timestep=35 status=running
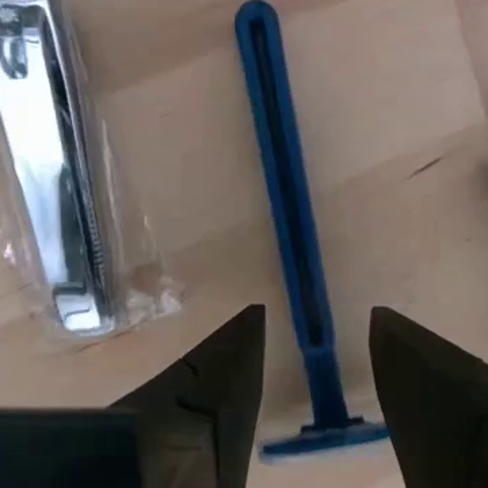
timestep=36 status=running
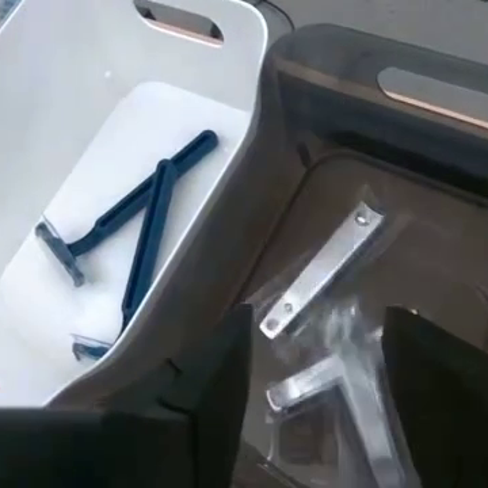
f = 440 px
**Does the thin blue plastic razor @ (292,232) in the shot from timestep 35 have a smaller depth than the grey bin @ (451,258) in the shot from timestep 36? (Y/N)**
Y

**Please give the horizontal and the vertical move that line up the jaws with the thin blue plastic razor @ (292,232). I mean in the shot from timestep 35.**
0.9 centimeters to the left, 2.0 centimeters up

